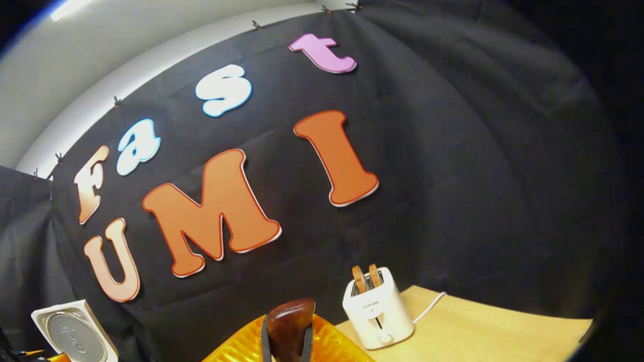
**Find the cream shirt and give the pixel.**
not in the image

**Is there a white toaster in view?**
yep

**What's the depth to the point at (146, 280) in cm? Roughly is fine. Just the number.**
51

